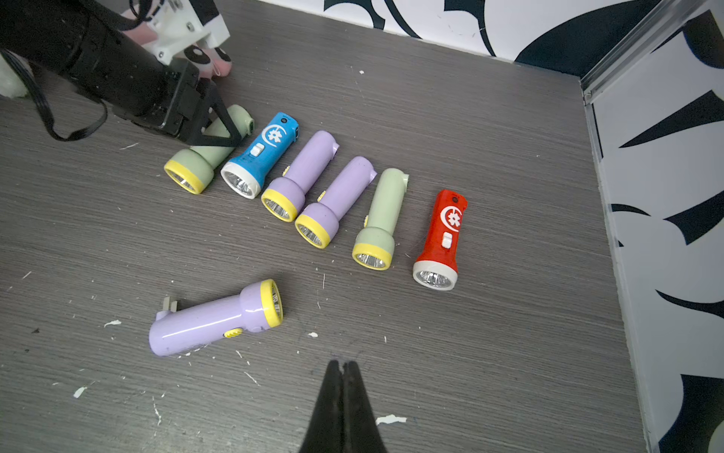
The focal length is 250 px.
camera depth of the point at (x=617, y=252):
35.0 centimetres
distance from the red flashlight seen at (x=440, y=239) to the blue flashlight seen at (x=260, y=155):
23.2 centimetres
the lone purple flashlight seen at (x=213, y=317) distance from lens:
24.5 centimetres
the blue flashlight seen at (x=260, y=155) depth (from camera):
30.9 centimetres
the red flashlight seen at (x=440, y=239) depth from viewpoint:
28.7 centimetres
the point at (x=304, y=224) depth estimate:
27.9 centimetres
the point at (x=578, y=218) vs the green flashlight seen at (x=189, y=170) nearer camera:
The green flashlight seen at (x=189, y=170)
the point at (x=386, y=241) depth (from camera):
28.0 centimetres
